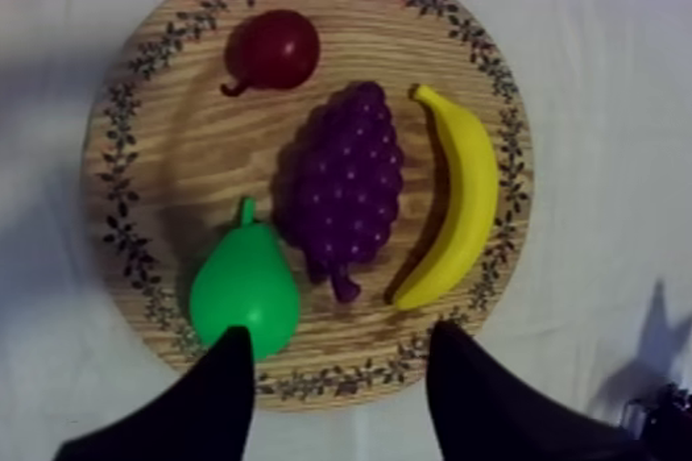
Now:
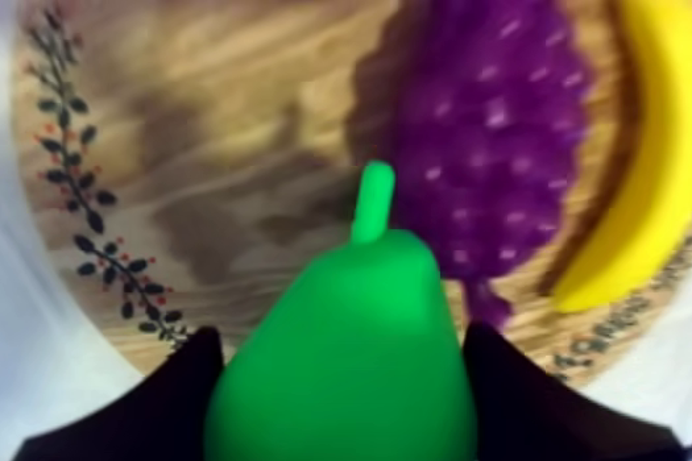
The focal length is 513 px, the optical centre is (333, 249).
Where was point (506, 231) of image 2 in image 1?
[353, 231]
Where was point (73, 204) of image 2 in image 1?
[111, 195]
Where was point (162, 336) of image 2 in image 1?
[146, 293]
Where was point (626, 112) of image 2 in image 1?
[440, 187]
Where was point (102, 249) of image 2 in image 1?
[122, 227]
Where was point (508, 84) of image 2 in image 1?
[357, 156]
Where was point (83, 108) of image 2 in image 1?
[134, 142]
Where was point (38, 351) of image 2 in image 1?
[53, 299]
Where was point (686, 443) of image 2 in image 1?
hidden
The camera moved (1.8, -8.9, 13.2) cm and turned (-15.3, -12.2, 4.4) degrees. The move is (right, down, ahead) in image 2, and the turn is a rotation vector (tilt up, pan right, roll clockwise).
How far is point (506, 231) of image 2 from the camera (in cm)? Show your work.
Match in image 1: (353, 231)
Lens distortion: too large to triangulate
Depth by eye ≈ 15.6 cm
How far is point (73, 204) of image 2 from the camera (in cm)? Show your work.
Match in image 1: (111, 195)
Lens distortion: too large to triangulate
Depth by eye ≈ 17.1 cm
